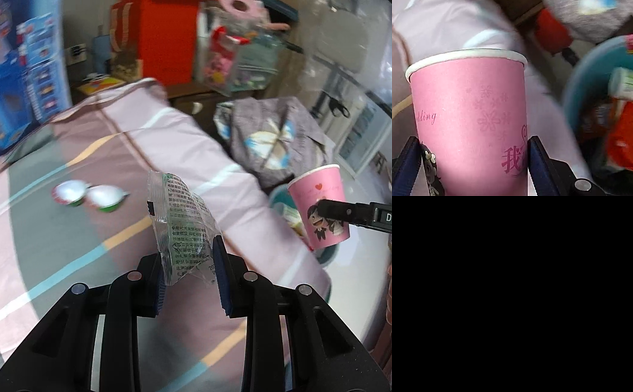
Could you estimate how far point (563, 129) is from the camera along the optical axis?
0.232m

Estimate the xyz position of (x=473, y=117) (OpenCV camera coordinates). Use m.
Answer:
(-0.016, 0.008, 0.094)

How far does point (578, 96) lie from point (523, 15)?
50.3 centimetres

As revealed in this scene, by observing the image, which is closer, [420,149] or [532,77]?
[420,149]

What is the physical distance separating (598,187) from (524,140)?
0.145ft

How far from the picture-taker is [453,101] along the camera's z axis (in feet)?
0.306

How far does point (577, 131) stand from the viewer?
1.222 feet

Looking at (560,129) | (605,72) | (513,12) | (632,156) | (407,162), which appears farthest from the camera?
(513,12)

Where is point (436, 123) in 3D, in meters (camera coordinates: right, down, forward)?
(-0.033, 0.012, 0.096)

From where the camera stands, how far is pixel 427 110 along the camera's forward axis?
97mm

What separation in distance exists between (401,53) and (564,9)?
0.933ft

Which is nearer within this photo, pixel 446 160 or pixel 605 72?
pixel 446 160

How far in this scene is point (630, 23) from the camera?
0.979 feet

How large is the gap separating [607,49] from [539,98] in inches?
5.45

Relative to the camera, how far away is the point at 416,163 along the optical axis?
0.342ft

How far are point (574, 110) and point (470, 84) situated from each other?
0.843 feet

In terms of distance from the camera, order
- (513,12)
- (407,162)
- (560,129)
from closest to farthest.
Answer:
1. (407,162)
2. (560,129)
3. (513,12)

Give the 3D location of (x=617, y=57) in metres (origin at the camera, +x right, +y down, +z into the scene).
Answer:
(0.164, -0.059, 0.318)

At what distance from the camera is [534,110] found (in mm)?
236

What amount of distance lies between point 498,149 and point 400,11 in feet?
1.337

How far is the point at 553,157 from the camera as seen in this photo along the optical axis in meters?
0.209

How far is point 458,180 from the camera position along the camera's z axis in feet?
0.307

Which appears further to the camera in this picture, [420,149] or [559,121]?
[559,121]
